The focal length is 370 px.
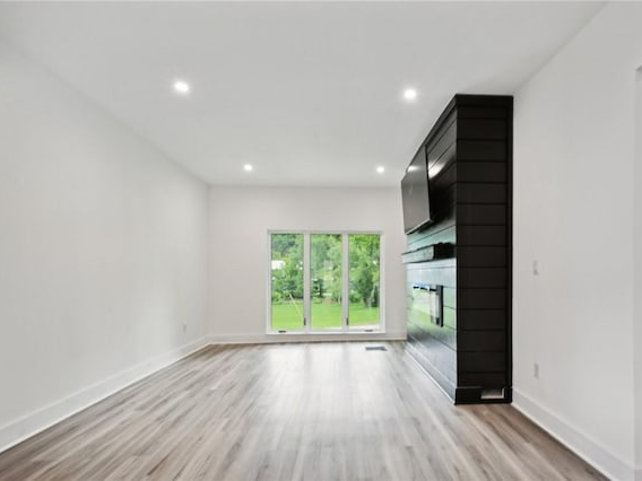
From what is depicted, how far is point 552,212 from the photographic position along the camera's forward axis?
267cm

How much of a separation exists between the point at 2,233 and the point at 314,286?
4768 millimetres

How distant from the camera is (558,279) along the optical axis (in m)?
2.58

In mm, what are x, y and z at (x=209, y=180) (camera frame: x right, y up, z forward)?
(-1838, 1001, 6185)

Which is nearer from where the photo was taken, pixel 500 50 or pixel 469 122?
pixel 500 50

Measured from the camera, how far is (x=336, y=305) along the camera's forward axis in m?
6.66

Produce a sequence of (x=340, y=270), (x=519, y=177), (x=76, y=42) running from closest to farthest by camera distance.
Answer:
(x=76, y=42), (x=519, y=177), (x=340, y=270)

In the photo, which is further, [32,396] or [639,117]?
[32,396]

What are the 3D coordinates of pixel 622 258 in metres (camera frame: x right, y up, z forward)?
(1.64, -0.09, 2.03)

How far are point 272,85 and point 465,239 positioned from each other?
6.84ft

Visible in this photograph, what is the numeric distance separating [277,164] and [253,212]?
5.08ft

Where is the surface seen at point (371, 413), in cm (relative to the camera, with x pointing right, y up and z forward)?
(41, -140, 301)

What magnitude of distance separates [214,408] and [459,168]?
2.97m

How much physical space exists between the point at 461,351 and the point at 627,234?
1.65 metres

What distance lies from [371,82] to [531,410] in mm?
2841

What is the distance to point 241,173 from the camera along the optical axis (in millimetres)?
5769

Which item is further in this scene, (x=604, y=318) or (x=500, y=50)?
(x=500, y=50)

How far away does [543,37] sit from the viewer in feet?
7.94

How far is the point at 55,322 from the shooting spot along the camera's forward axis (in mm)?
2868

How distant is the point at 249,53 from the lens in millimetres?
2587

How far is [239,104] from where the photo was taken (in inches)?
133

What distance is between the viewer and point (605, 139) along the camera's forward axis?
7.11 feet

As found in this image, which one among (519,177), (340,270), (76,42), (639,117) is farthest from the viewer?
(340,270)
